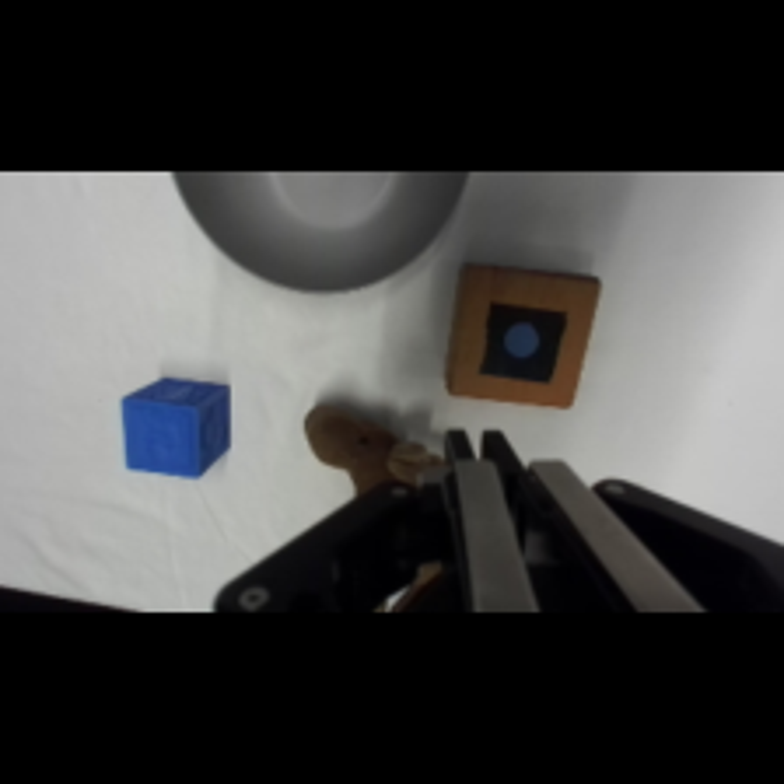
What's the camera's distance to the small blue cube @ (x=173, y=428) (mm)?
~305 mm
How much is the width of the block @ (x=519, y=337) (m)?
~0.089 m
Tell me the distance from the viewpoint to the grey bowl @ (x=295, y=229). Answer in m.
~0.299 m
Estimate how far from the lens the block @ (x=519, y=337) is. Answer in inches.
~11.3 in
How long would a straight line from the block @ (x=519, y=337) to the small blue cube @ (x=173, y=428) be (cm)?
~25.3 cm
